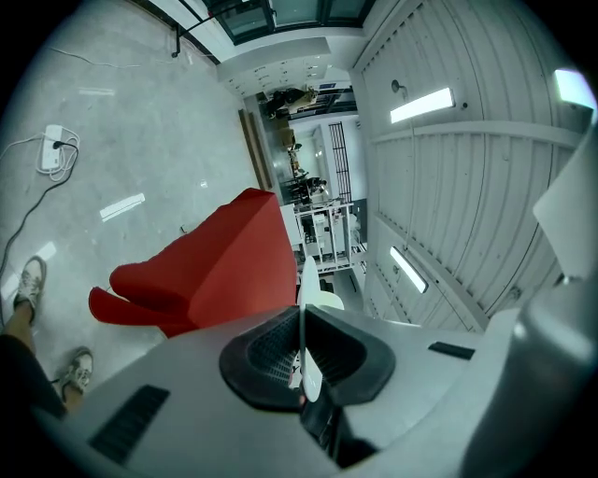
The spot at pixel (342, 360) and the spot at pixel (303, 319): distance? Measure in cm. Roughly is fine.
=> 4 cm.
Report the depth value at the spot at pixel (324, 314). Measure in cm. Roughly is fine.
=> 9 cm.
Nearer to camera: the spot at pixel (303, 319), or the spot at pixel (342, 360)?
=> The spot at pixel (342, 360).
